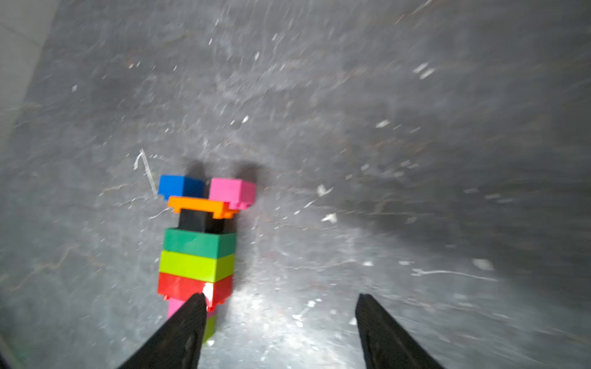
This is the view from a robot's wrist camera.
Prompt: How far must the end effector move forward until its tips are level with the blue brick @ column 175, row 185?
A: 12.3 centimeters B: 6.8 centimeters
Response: A

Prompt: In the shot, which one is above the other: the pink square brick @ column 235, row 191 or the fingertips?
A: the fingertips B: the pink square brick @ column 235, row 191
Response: B

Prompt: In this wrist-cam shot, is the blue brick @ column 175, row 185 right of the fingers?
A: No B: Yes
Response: A

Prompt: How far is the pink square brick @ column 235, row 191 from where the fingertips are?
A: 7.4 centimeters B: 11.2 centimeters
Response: B

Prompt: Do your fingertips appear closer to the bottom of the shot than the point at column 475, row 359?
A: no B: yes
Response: A

